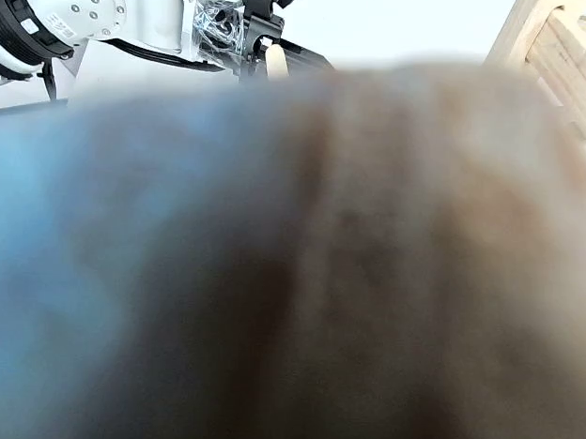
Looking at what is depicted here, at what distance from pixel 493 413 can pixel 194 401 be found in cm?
6.6

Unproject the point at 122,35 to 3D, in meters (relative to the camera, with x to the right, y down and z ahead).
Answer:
(-0.126, -0.136, 0.217)

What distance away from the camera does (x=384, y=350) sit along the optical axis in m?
0.06

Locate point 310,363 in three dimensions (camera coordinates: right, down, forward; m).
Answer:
(0.004, 0.032, 0.062)

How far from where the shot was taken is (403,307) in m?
0.07

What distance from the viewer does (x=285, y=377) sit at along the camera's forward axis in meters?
0.06

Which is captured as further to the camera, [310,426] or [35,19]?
[35,19]

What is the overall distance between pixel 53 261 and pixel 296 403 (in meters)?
0.09

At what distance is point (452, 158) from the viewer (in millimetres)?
118

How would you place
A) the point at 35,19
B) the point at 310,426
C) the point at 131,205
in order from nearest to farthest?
1. the point at 310,426
2. the point at 131,205
3. the point at 35,19

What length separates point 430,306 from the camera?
0.07 meters

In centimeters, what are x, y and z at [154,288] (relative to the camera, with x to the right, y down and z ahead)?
(-3.0, 1.5, 6.1)

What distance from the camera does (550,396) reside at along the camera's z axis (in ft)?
0.19

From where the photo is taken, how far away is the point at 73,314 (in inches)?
2.47

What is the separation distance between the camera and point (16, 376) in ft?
0.21

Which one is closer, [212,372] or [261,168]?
[212,372]

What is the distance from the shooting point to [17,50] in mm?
206

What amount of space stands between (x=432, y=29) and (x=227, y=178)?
400mm

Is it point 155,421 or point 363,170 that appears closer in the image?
point 155,421

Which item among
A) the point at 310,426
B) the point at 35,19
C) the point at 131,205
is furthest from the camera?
the point at 35,19

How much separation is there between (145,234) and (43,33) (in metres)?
0.23

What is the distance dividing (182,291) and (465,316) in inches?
2.71

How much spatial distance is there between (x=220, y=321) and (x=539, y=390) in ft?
0.23
